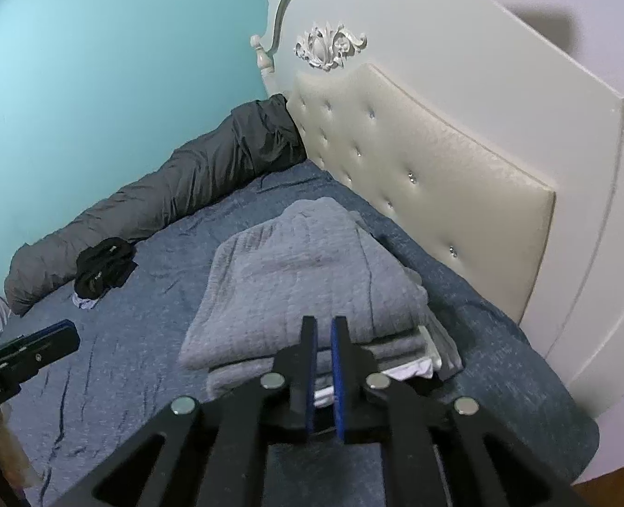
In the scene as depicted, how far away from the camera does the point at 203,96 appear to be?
1093 mm

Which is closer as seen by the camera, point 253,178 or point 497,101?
point 497,101

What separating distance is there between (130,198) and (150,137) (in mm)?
308

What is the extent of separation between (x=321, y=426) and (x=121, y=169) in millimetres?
1388

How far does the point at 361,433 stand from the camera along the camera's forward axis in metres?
0.06

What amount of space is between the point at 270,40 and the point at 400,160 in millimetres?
689

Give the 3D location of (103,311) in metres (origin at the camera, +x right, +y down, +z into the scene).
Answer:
(-0.692, 0.190, 0.747)

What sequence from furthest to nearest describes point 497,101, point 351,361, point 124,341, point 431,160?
1. point 124,341
2. point 431,160
3. point 497,101
4. point 351,361

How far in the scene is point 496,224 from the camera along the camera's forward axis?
29.7 centimetres

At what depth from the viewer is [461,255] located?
39.9 cm

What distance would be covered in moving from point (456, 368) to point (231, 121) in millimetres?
1095

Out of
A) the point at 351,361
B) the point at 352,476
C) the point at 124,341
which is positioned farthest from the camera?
the point at 124,341

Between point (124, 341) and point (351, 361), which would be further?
point (124, 341)

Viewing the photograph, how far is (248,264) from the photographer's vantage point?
0.34 metres

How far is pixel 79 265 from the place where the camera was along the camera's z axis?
0.86 metres

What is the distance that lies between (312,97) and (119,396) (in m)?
0.88

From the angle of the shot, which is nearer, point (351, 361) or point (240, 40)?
point (351, 361)

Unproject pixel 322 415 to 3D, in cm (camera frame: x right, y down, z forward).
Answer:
(1.0, 18.5, 29.1)

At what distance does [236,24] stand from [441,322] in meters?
1.39

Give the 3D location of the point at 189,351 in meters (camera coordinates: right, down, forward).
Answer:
(-0.128, 0.101, 0.265)

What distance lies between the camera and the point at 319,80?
23.74 inches

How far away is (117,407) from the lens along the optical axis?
0.45 metres

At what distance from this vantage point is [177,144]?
1.17m
